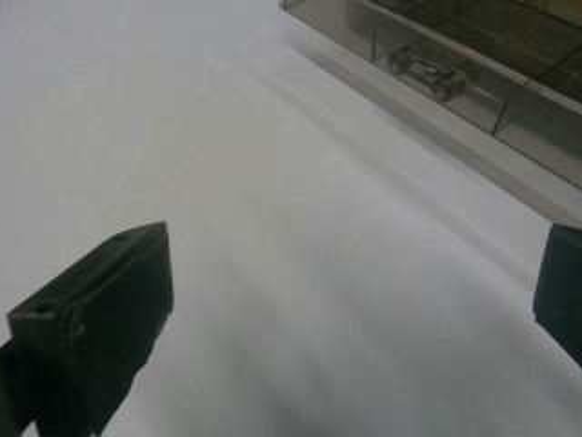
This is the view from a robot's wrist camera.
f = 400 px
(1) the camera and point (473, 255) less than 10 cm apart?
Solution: no
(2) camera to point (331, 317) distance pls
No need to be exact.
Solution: about 15 cm
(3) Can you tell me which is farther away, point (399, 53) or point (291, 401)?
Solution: point (399, 53)
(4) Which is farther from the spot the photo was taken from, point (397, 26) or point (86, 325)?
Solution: point (397, 26)
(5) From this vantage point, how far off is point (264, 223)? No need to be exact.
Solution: about 18 cm
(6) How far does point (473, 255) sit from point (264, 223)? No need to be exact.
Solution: about 9 cm
